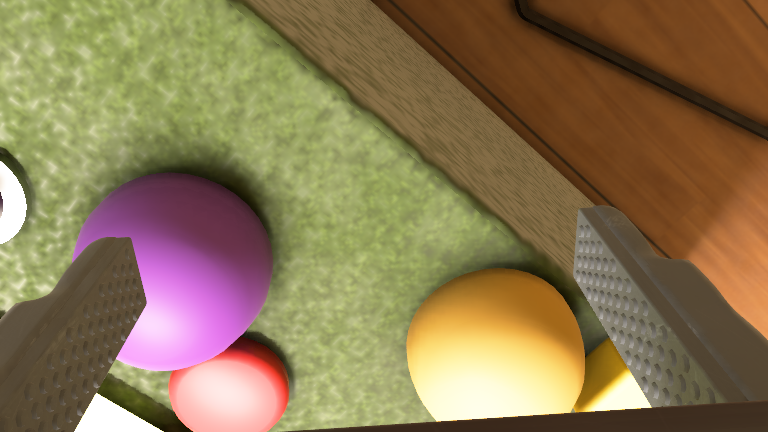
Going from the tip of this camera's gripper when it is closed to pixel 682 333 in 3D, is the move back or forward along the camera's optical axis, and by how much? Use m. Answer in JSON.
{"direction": "back", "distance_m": 0.054}

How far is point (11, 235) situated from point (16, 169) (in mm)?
36

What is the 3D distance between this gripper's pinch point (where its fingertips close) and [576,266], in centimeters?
5.6

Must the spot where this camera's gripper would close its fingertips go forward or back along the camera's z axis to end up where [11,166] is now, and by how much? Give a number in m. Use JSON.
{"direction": "forward", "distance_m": 0.156}

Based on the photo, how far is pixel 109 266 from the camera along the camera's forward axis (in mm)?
145

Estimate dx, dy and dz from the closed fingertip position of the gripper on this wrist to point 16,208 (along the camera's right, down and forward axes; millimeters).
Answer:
(-180, -14, 161)

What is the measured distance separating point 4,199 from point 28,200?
11 millimetres

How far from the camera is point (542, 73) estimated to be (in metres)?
1.100

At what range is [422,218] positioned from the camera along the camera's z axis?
34.4cm

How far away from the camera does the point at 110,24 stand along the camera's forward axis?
0.975 feet

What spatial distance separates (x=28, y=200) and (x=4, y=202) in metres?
0.011

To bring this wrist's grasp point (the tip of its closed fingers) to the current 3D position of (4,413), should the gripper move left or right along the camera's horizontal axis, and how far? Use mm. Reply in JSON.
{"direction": "left", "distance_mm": 54}

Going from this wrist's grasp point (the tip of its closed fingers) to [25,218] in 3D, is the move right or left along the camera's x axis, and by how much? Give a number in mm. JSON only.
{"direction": "left", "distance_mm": 177}

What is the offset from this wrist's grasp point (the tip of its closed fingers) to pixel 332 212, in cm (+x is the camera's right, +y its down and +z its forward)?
(-2.1, -1.2, 17.6)

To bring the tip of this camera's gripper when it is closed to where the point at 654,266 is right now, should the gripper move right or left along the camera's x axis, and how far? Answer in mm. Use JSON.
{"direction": "right", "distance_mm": 61}

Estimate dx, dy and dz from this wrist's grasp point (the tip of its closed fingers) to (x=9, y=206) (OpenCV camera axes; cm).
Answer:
(-18.2, -1.5, 15.9)

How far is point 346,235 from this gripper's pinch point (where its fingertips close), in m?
0.183

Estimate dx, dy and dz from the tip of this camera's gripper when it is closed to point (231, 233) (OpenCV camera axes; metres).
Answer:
(-0.067, -0.002, 0.146)

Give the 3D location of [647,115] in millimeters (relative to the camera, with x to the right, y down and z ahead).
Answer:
(469, -179, 1138)

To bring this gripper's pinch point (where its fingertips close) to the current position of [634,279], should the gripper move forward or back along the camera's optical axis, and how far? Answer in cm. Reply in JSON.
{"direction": "back", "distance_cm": 3.7}
